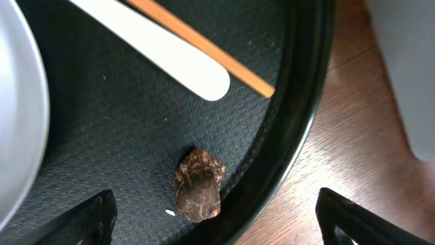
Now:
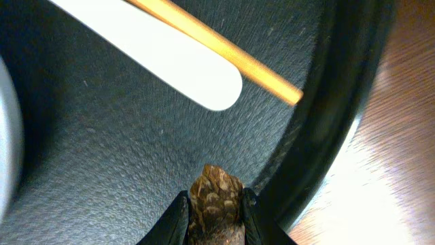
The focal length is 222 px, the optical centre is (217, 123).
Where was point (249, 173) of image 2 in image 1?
[236, 156]
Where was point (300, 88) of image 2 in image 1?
[273, 86]
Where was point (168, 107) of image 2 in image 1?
[171, 99]
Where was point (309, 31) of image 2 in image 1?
[277, 44]
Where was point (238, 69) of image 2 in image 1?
[226, 69]
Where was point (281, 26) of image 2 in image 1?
[257, 39]
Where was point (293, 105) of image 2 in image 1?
[269, 97]
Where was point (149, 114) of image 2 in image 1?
[155, 105]
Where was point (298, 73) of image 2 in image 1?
[271, 74]
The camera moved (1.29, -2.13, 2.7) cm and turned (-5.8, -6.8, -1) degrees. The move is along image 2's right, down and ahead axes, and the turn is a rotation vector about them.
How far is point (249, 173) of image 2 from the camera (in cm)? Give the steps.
Same point in image 1: (236, 156)
Lens distortion: small
Without the rotation = (236, 156) rotated by (5.8, 6.8, 1) degrees = (262, 134)
Shift in y = 134 - 173 = -39 px
Pixels from centre = 134 - 123 = 11 px
Depth = (focal length * move down - pixels from centre * move ahead) / shift = (222 * (-2.13) - 11 * 2.7) / (-39) = (-472.86 - 29.7) / (-39) = -502.56 / (-39) = 12.9 cm
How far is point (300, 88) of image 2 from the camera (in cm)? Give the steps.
Same point in image 1: (273, 86)
Lens distortion: small
Without the rotation = (273, 86) rotated by (5.8, 6.8, 1) degrees = (305, 62)
Shift in y = 62 - 88 = -26 px
Pixels from centre = 62 - 123 = -61 px
Depth = (focal length * move down - pixels from centre * move ahead) / shift = (222 * (-2.13) - (-61) * 2.7) / (-26) = (-472.86 - (-164.7)) / (-26) = -308.16 / (-26) = 11.9 cm
